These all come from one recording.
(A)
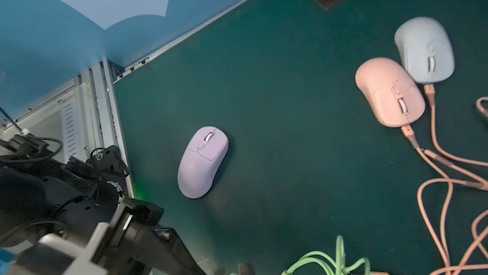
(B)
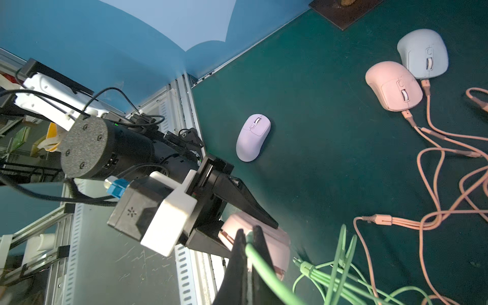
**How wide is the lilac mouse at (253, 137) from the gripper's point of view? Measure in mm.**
60

